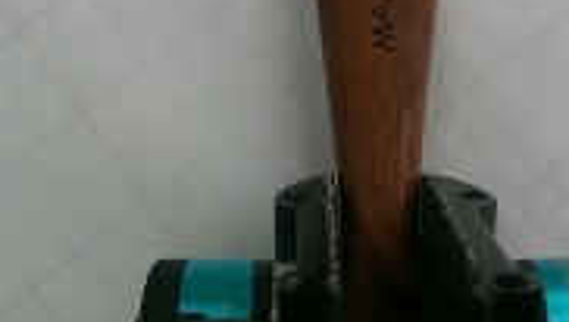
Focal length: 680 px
I want the one farther from the camera, the wooden handle at pixel (382, 70) or the surface at (114, 176). Answer "unknown" if you can't see it. surface at (114, 176)
